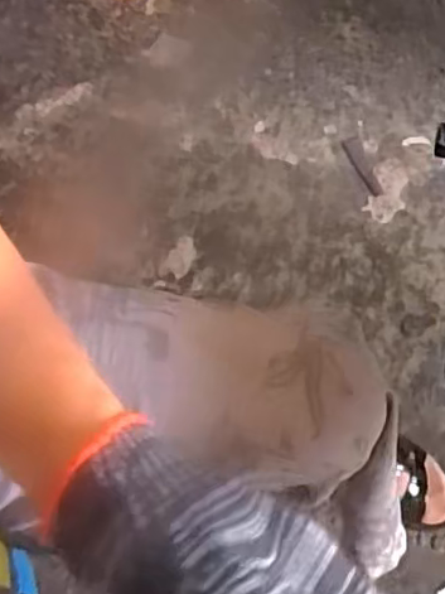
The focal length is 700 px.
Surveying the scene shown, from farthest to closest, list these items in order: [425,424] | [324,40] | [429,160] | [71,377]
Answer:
[324,40] → [429,160] → [425,424] → [71,377]

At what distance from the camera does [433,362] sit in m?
0.947

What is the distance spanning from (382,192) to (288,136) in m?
0.174

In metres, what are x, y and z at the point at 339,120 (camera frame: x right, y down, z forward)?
(0.191, -0.289, 1.116)

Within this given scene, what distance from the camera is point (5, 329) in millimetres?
298

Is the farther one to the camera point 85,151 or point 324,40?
point 324,40

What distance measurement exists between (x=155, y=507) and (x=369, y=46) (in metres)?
1.113

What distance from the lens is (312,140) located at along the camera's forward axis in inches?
43.30

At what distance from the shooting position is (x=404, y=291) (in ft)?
3.219

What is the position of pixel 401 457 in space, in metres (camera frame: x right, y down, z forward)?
(0.202, 0.175, 0.833)

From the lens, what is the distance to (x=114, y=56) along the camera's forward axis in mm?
1193

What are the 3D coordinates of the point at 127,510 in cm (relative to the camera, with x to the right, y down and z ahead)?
(-3.2, 6.9, 24.7)

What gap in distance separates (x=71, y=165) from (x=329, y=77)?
461 millimetres

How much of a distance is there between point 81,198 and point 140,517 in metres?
0.844

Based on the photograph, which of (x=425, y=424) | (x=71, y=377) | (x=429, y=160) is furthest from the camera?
(x=429, y=160)

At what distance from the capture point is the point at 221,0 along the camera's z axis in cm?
125.9

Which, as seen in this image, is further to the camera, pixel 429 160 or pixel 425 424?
pixel 429 160

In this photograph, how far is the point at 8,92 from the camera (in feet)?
3.745

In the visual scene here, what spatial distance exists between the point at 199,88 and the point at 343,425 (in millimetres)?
837

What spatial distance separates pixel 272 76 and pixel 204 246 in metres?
0.359

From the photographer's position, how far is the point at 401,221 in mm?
1038

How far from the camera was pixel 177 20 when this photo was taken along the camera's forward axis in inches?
48.03

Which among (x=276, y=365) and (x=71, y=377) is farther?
(x=276, y=365)
